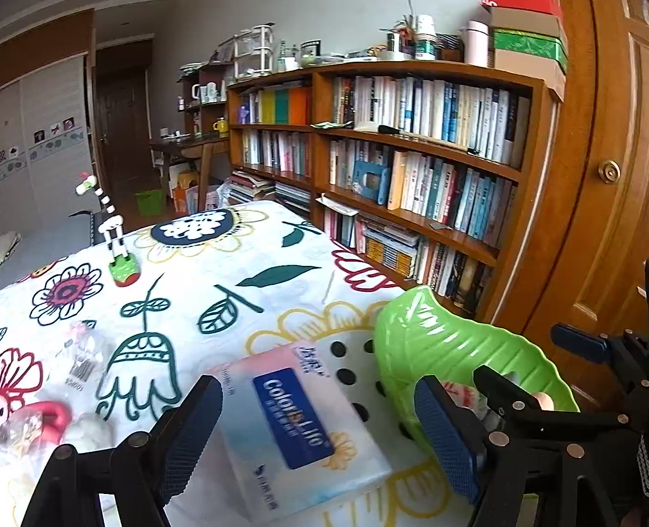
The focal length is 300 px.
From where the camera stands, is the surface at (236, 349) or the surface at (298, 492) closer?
the surface at (298, 492)
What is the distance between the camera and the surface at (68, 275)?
about 360 mm
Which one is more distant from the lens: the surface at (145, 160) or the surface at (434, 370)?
the surface at (145, 160)
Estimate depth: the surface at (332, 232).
about 1336 mm
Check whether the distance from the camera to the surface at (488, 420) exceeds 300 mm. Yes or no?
no
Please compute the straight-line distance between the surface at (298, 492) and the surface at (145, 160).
about 5378 mm
